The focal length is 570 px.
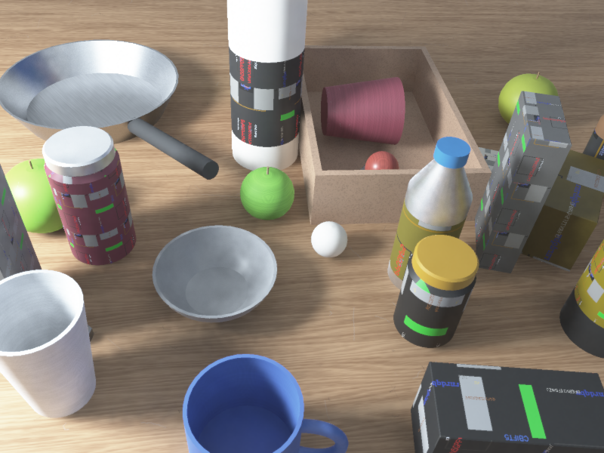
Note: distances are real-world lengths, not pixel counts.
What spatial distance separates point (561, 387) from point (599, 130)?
37.9 centimetres

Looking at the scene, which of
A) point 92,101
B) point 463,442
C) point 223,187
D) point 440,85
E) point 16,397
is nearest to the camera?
point 463,442

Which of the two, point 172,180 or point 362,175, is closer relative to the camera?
point 362,175

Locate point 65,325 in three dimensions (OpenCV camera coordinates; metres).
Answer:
(-0.203, 0.085, 0.487)

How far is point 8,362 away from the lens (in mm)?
403

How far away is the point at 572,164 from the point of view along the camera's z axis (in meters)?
0.655

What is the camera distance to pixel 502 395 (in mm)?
432

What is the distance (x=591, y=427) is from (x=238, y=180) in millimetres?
468

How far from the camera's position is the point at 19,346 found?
474 mm

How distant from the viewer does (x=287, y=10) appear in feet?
1.942

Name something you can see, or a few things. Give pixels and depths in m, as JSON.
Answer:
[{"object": "ball", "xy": [329, 239], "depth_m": 0.605}, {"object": "box", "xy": [521, 180], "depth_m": 0.544}, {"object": "jar", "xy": [435, 291], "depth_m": 0.495}, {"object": "mug", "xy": [251, 410], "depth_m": 0.493}]

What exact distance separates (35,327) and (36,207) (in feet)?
0.511

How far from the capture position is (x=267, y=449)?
0.469 meters

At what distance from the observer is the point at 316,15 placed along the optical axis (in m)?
1.082

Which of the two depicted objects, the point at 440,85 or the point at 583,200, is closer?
the point at 583,200

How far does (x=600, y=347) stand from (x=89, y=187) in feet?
1.675

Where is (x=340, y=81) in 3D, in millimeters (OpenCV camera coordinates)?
(58, -222, 870)

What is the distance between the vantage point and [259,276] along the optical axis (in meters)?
0.588
